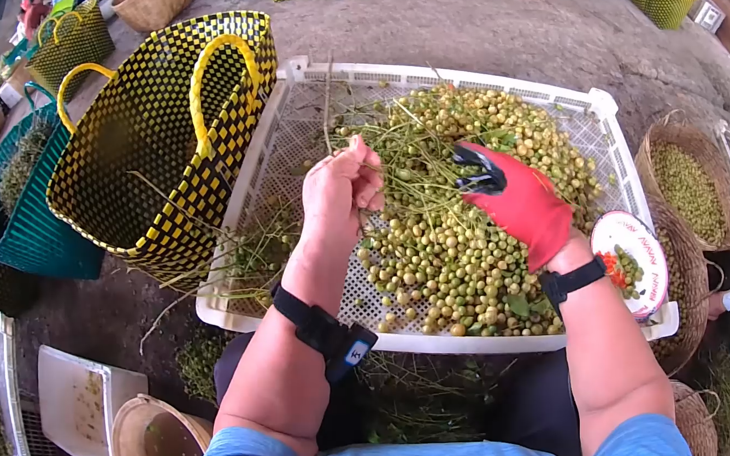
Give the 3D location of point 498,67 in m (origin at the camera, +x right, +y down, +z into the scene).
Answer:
(0.556, -0.694, 1.248)

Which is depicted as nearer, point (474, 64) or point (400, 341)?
point (400, 341)

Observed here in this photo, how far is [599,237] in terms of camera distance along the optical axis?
0.509m

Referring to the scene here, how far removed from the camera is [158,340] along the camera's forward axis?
0.864 metres

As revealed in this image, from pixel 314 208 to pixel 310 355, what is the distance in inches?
5.42

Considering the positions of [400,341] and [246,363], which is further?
[400,341]

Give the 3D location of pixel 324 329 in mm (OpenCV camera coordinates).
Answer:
(-39, 95, 306)

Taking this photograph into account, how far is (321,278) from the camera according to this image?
0.310 m

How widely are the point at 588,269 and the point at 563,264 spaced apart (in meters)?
0.030

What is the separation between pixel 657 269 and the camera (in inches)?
17.22

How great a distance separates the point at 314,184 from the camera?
328 millimetres

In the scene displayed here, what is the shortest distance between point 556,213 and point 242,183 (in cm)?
50.0

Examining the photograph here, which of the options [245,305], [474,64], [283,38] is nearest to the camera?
[245,305]

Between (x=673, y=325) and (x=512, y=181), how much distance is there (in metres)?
0.424

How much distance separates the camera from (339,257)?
1.064 feet

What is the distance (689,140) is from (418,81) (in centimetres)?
117.7

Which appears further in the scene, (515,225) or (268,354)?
(515,225)

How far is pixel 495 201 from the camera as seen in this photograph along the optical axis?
1.124ft

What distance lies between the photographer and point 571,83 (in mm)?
1144

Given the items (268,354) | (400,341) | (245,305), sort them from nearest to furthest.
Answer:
(268,354) → (400,341) → (245,305)

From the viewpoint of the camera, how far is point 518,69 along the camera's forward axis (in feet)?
3.965

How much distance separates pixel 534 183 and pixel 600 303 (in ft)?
0.484

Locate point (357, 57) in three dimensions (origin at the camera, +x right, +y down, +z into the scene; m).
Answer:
(-0.052, -0.715, 1.289)
